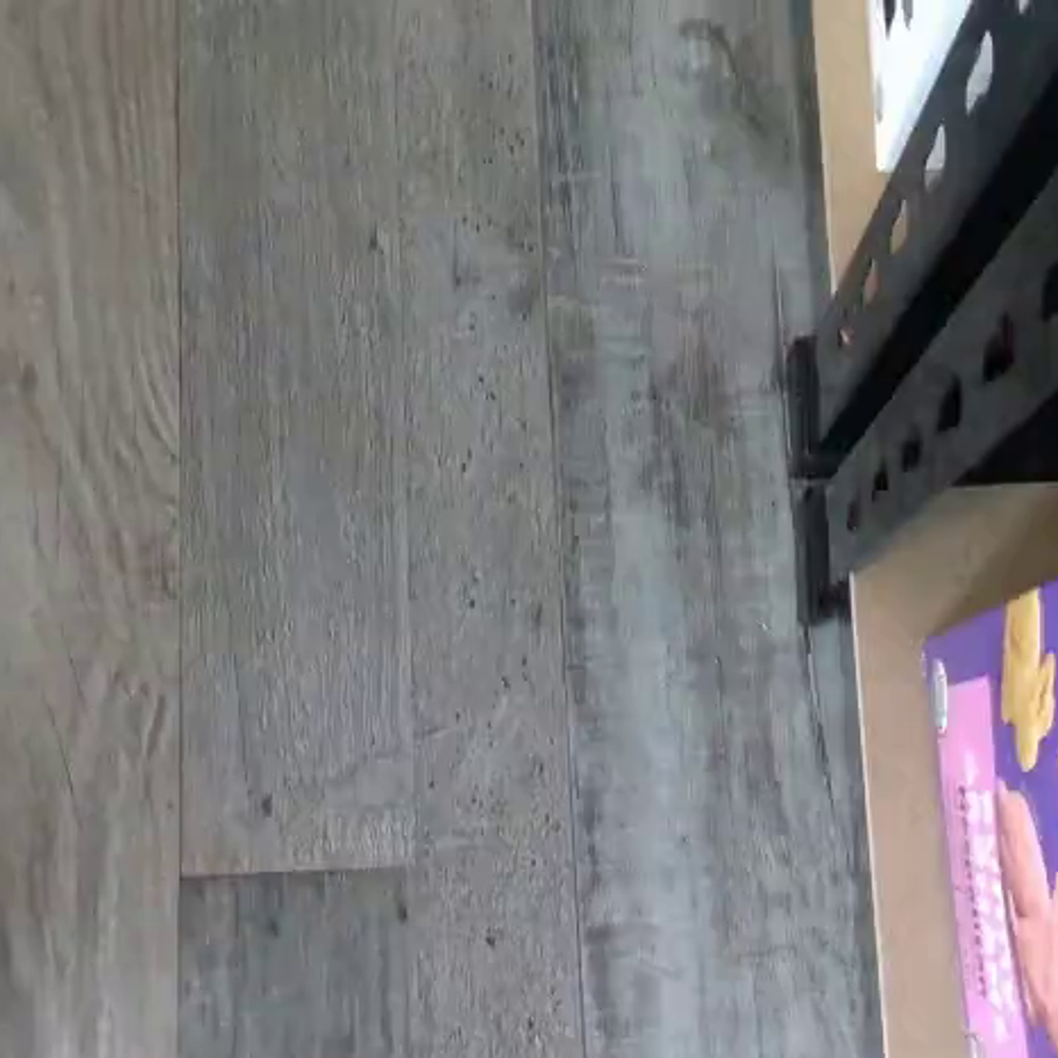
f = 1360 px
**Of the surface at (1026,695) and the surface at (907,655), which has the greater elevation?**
The surface at (1026,695)

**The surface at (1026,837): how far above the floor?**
0.178 m

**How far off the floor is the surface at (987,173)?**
0.235 m

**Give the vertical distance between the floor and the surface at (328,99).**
0.000 m

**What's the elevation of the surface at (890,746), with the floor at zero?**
0.070 m

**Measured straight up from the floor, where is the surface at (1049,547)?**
0.074 m

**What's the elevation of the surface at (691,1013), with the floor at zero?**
0.000 m

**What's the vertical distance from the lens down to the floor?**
0.493 m

